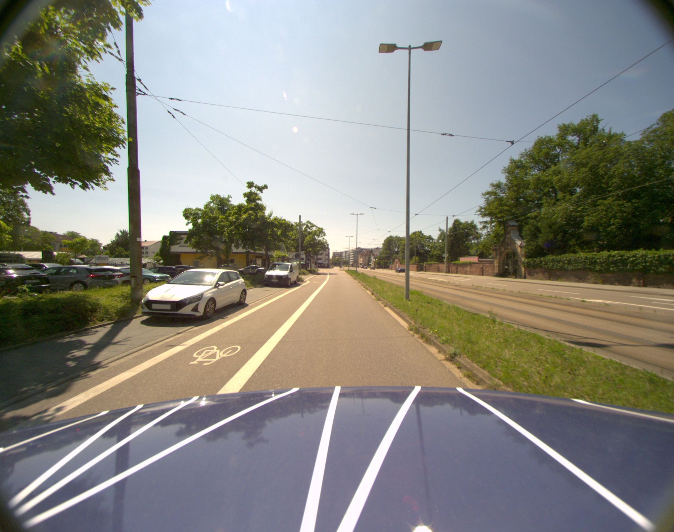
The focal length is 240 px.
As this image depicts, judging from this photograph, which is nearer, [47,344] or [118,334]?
[47,344]

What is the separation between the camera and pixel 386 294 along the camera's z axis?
11220 millimetres

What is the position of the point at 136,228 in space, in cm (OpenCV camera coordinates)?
(-679, -136, 796)

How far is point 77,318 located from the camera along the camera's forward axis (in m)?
5.77

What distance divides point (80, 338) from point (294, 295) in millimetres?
9155

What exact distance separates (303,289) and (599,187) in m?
28.5

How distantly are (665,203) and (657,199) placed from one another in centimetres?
169

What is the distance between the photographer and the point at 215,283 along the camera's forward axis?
780 centimetres

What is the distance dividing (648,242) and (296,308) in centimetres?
4840

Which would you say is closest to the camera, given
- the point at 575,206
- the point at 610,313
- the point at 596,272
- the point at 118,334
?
the point at 118,334

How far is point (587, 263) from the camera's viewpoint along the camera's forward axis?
1904cm

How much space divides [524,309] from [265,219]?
18676 millimetres

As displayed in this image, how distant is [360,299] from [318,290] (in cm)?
611

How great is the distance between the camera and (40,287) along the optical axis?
35.1ft

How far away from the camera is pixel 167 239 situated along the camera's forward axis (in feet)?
132

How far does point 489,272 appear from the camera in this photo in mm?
31834

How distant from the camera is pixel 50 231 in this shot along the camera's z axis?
61865 mm

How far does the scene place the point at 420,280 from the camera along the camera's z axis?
25119 millimetres

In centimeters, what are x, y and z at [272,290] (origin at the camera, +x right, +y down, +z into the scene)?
(-450, 151, 1613)

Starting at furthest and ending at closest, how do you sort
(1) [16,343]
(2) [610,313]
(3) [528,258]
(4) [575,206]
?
1. (3) [528,258]
2. (4) [575,206]
3. (2) [610,313]
4. (1) [16,343]

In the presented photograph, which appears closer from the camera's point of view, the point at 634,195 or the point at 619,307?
the point at 619,307

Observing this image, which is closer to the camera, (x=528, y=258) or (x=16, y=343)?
(x=16, y=343)

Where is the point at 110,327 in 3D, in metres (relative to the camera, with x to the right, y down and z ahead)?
(-5.90, 1.51, 6.13)
